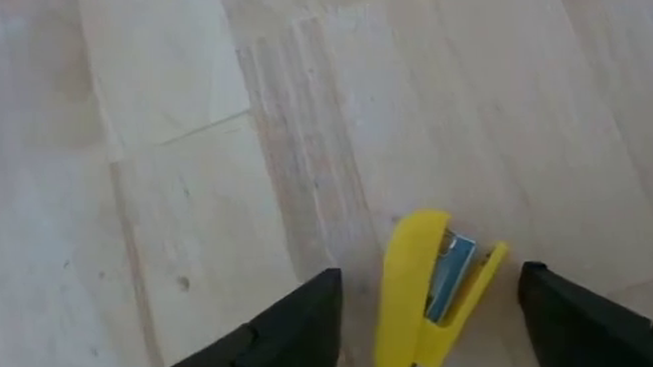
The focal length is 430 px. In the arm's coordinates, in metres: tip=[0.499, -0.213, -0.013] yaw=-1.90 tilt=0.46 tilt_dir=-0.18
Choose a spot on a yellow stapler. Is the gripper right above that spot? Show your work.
Yellow stapler: pixel (427, 295)
Going straight down, the gripper lands at: (431, 282)
Error right in the image ≈ -0.002 m
Error up in the image ≈ -0.002 m
Image right, in the arm's axes = (cos(yaw), sin(yaw)) = (cos(-1.90), sin(-1.90)) = (-0.323, -0.946)
Image up, in the arm's axes = (-sin(yaw), cos(yaw)) = (0.946, -0.323)
Move = error right × image right + error up × image up = -0.002 × (-0.323, -0.946) + (-0.002) × (0.946, -0.323) = (-0.001, 0.003) m
Target = tip + move = (0.499, -0.213) + (-0.001, 0.003) = (0.498, -0.210) m
Length of the move = √((-0.001)² + 0.003²) = 0.003 m
Lined up (within 0.02 m)? 0.003 < 0.02, so yes
